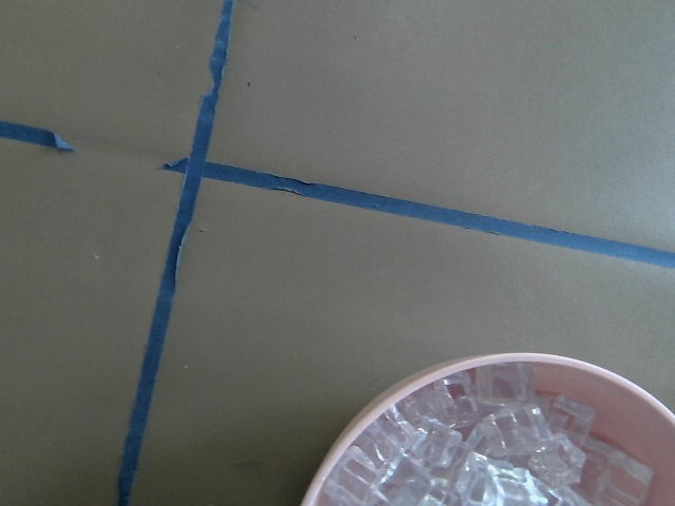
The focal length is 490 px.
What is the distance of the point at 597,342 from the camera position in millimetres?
316

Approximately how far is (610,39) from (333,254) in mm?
235

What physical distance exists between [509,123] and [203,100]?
197 millimetres

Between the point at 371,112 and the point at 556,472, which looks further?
the point at 371,112

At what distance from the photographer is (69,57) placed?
0.30 m

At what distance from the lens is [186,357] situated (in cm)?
29.8

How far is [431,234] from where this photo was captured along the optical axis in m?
0.31

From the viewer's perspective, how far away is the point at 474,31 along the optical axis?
319mm

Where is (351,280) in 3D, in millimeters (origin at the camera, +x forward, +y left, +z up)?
(307, -8, -19)

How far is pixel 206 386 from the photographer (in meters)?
0.30

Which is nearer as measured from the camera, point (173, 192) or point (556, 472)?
point (556, 472)

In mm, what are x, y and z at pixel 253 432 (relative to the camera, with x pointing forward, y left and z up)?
(298, 52, -111)

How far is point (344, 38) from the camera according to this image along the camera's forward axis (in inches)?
12.32

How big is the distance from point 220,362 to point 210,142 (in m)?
0.14

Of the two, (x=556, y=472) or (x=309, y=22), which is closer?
(x=556, y=472)

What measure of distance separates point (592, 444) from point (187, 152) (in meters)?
0.28

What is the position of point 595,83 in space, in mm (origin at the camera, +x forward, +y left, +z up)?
(323, -170, 111)

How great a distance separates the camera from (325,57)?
312 mm

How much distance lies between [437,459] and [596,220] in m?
0.19

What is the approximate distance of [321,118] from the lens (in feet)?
1.02

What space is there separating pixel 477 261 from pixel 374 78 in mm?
135
